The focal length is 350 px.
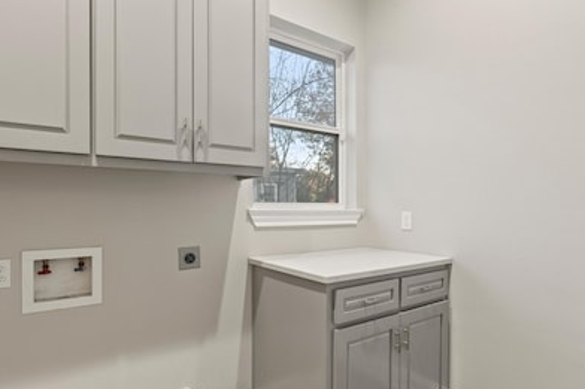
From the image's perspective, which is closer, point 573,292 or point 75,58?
point 75,58

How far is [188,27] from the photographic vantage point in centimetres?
142

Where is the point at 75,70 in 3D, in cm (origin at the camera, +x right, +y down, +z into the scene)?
(-76, -43, 116)

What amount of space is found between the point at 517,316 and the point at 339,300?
98 centimetres

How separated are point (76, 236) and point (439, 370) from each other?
6.48 feet

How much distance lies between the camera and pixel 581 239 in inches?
64.4

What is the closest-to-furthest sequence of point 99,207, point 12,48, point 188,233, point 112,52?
1. point 12,48
2. point 112,52
3. point 99,207
4. point 188,233

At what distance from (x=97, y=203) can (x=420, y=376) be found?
180cm

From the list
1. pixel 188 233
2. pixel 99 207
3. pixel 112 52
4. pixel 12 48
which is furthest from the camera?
pixel 188 233

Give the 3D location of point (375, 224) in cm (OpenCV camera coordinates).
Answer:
(57, 22, 252)

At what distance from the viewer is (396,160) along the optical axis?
239 centimetres

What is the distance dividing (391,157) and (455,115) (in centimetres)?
46

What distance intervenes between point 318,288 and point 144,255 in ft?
2.73

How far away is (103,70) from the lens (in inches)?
47.9

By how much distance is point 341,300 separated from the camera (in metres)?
1.49

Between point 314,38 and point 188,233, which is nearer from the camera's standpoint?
point 188,233

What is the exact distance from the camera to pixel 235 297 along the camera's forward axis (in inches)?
74.2

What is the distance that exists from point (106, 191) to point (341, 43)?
6.11ft

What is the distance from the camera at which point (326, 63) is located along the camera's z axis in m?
2.60

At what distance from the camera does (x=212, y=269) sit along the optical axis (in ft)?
5.91

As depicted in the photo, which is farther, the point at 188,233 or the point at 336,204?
the point at 336,204

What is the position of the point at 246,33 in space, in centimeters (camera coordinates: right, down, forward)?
(-22, -73, 159)

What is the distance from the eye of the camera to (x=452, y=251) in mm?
2080
